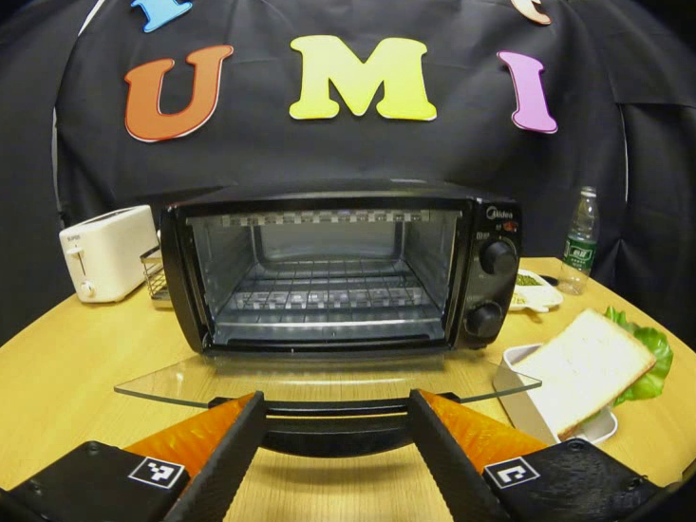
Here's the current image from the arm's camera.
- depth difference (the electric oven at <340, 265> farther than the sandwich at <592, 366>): 292 millimetres
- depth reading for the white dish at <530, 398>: 185 millimetres
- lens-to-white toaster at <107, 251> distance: 397 millimetres
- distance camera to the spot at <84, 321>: 355 millimetres
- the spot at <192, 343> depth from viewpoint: 285 millimetres
